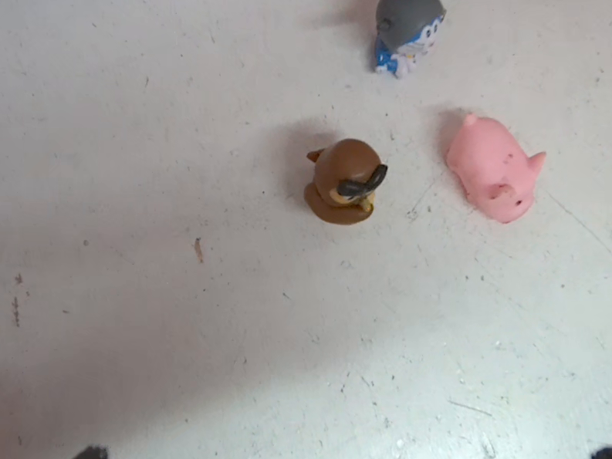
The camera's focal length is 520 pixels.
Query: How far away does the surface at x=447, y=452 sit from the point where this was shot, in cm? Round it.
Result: 22 centimeters
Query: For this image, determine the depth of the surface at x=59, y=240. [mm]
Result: 212 millimeters
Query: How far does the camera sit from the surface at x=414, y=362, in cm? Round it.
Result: 23 centimeters
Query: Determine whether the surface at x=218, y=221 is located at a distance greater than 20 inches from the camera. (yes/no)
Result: no
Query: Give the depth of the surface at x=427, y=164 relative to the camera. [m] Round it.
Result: 0.24 meters
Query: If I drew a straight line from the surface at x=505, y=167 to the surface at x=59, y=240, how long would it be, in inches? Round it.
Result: 7 inches
